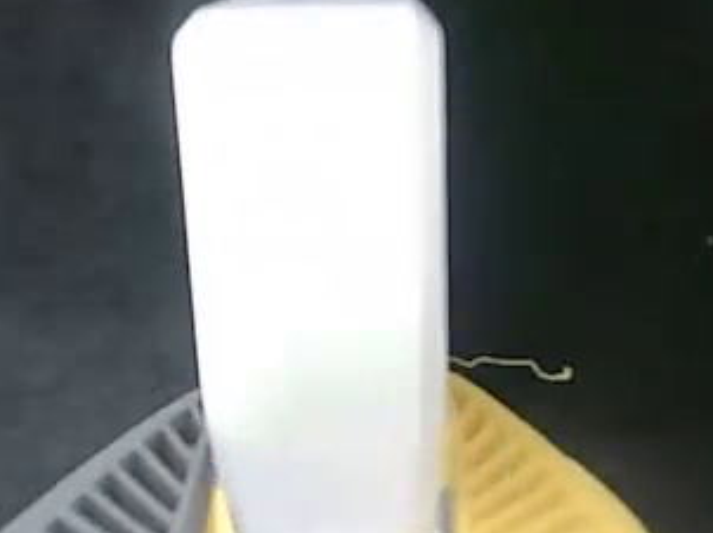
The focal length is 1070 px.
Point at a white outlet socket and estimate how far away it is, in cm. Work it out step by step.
Location: (315, 281)
Opposite edges: (192, 296), (447, 289)
Size in pixels = sqrt((447 - 192)^2 + (296 - 289)^2) = 255 px
Real size: about 2.4 cm
Depth = focal length * real size / size in pixels = 1070 * 2.4 / 255 = 10.1 cm
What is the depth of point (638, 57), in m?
0.124
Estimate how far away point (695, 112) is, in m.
0.125
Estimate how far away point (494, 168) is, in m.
0.130
